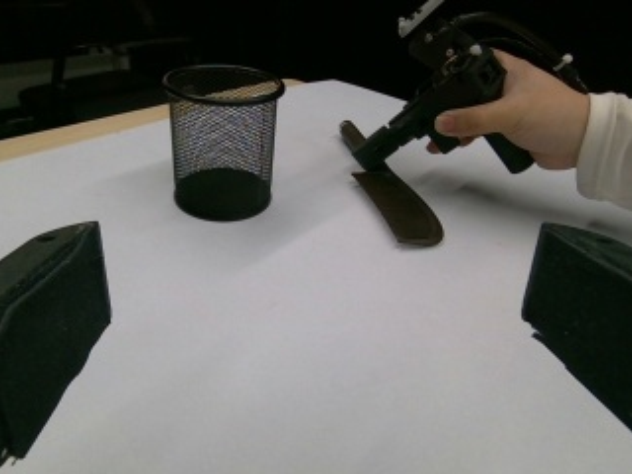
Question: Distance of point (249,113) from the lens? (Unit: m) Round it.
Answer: Depth: 0.29 meters.

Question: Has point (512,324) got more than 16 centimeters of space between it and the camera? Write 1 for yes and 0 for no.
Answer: 1

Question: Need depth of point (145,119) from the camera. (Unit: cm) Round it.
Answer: Estimated at 54 centimeters.

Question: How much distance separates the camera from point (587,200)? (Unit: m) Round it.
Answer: 0.45 meters, roughly.

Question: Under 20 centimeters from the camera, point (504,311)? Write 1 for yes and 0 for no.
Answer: 0

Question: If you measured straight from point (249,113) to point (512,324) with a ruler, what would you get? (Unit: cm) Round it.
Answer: It comes to 22 centimeters.

